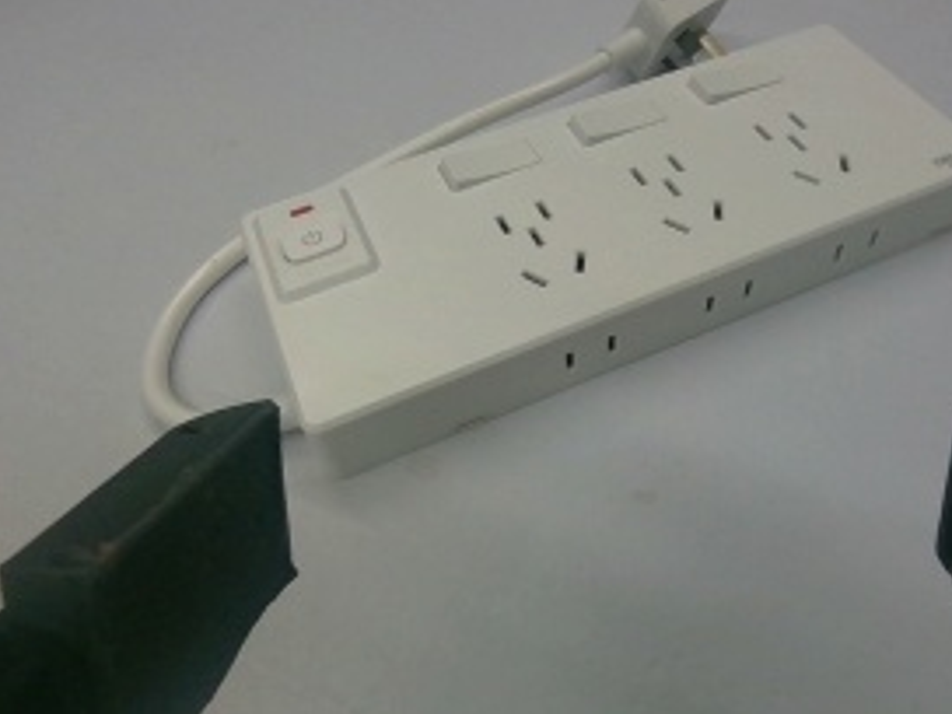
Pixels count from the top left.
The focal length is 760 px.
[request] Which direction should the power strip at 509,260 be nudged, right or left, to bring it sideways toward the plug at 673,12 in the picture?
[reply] right
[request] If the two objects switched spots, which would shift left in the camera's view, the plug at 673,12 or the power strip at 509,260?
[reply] the plug
